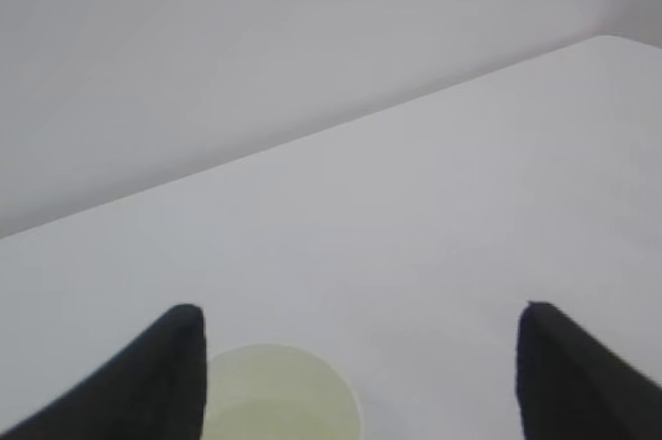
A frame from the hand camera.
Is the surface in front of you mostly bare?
Yes, most of the surface is empty.
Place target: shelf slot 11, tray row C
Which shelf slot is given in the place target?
Slot 11
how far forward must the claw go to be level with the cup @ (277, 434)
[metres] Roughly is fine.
0.12 m
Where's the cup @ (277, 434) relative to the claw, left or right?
left
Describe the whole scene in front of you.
A plain white surface fills most of the view, with a light grey wall or backdrop behind it. At the bottom, a pale yellowish-green round object that looks like a cup or bowl is partly cut off by the edge of the picture. My two dark gripper fingers show on either side, with the object nearer the left one.
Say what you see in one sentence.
A pale yellow-green, round, cup-like object sits on a plain white surface between two dark gripper fingers.
